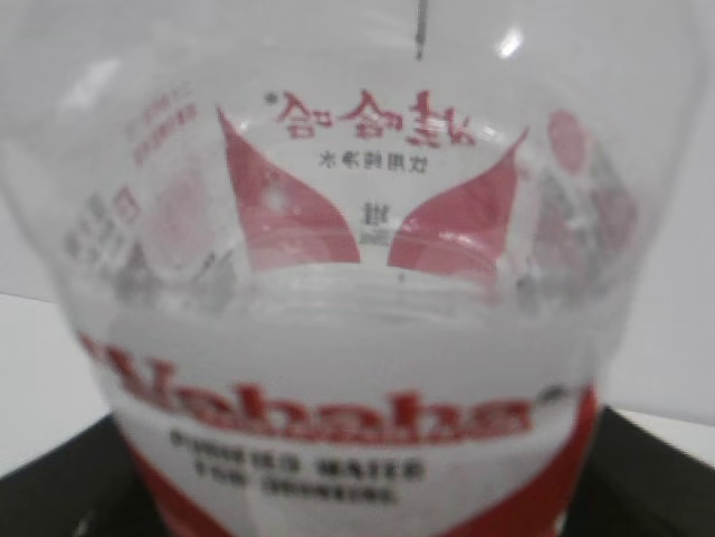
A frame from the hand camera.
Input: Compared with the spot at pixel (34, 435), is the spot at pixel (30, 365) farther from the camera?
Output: Yes
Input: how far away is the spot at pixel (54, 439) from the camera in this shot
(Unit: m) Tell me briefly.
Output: Roughly 0.340 metres.
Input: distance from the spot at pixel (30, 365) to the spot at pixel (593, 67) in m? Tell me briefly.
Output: Roughly 0.423 metres in a straight line.
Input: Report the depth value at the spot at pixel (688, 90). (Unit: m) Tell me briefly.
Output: It's 0.293 metres away.
